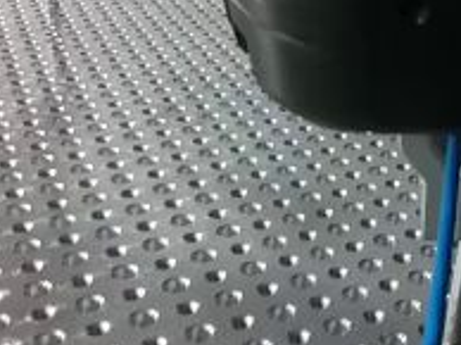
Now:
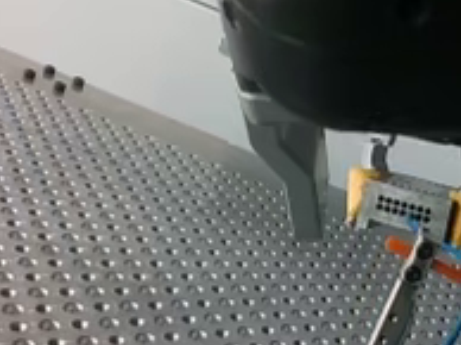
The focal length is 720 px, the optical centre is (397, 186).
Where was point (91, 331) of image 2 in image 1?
[230, 130]
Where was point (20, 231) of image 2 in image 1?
[152, 70]
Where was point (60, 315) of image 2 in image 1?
[200, 121]
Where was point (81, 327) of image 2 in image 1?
[221, 129]
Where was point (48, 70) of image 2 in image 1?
out of view
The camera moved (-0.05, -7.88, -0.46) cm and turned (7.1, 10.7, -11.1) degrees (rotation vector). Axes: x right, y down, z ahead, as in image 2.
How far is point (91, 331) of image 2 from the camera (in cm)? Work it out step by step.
Match in image 1: (230, 130)
Lens distortion: small
Corrected for the turn = (230, 130) rotated by (-7.1, -10.7, 11.1) degrees = (88, 172)
Disparity in y = 172 − 331 = -159 px
Pixels from centre = 172 − 186 = -14 px
Depth = (focal length × move down − pixels from centre × move ahead) ÷ disparity = (720 × (-7.88) − (-14) × (-0.46)) ÷ (-159) = (-5673.6 − 6.44) ÷ (-159) = -5680.04 ÷ (-159) = 35.7 cm
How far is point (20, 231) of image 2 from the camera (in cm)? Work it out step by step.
Match in image 1: (152, 70)
Lens distortion: small
Corrected for the turn = (152, 70) rotated by (-7.1, -10.7, 11.1) degrees = (17, 93)
Disparity in y = 93 − 231 = -138 px
Pixels from centre = 93 − 186 = -93 px
Depth = (focal length × move down − pixels from centre × move ahead) ÷ disparity = (720 × (-7.88) − (-93) × (-0.46)) ÷ (-138) = (-5673.6 − 42.78) ÷ (-138) = -5716.38 ÷ (-138) = 41.4 cm
